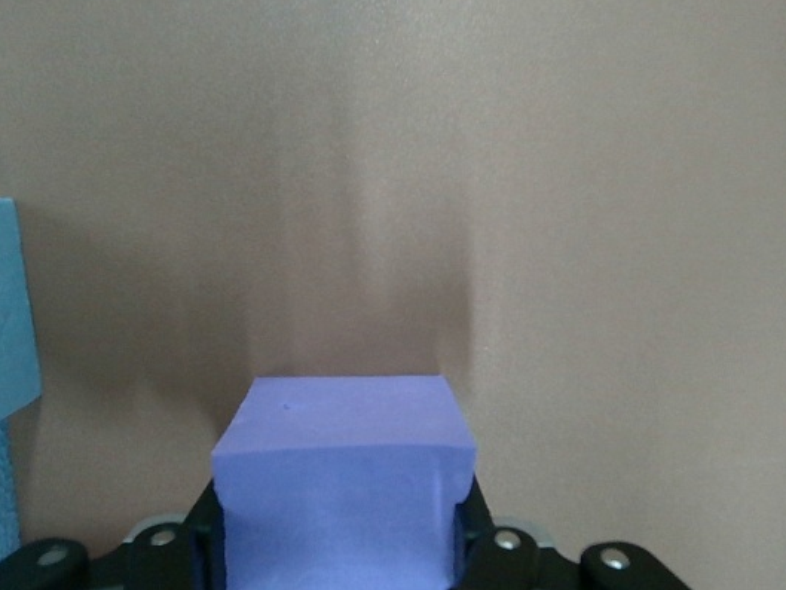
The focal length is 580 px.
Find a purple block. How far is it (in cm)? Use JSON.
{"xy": [343, 473], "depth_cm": 13.0}
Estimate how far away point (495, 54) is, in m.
0.172
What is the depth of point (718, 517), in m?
0.201
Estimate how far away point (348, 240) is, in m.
0.174
